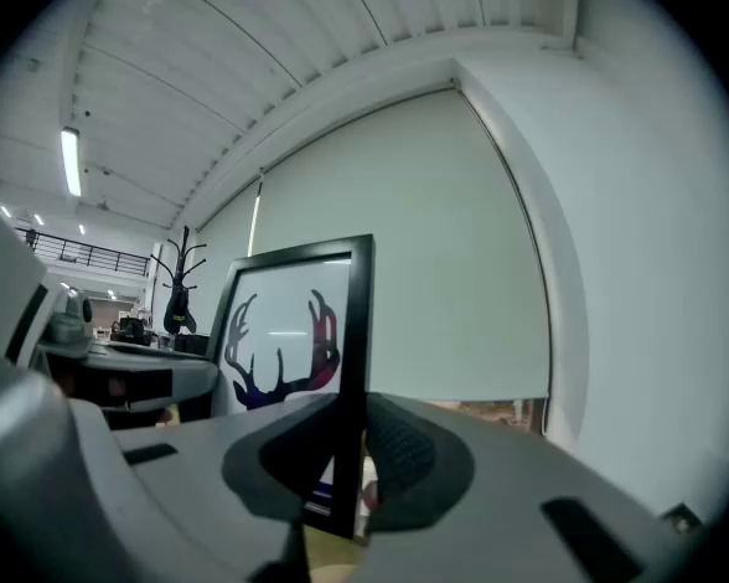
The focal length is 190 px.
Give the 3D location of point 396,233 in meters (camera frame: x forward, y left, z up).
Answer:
(0.862, -0.150, 0.272)

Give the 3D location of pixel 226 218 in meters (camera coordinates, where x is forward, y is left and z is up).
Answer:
(1.681, 1.493, 0.809)

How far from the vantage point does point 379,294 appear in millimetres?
839

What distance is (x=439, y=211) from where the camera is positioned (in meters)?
0.799

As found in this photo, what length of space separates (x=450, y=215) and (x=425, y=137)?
0.568 metres

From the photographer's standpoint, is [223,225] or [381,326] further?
[223,225]

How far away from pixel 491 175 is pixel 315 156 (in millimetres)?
1199

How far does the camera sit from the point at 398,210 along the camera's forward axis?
879 millimetres

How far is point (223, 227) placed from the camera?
1667 millimetres

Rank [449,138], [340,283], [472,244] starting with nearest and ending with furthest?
[340,283]
[472,244]
[449,138]

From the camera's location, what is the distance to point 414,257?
80.7 centimetres

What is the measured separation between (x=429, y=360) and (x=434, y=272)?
36.0 cm

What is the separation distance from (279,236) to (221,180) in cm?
134.0

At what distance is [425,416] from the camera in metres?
0.071

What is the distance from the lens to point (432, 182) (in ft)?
2.742

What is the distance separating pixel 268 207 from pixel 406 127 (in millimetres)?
1165

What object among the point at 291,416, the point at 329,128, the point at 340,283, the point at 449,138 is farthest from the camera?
the point at 329,128

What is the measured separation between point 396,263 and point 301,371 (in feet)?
2.497

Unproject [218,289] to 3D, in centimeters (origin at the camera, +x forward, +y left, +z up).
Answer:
(146.0, 134.7, 2.8)

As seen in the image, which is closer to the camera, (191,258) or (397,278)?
(397,278)

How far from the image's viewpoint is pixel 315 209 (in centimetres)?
110.8

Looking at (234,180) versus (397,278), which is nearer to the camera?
(397,278)

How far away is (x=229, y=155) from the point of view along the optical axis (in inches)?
54.81
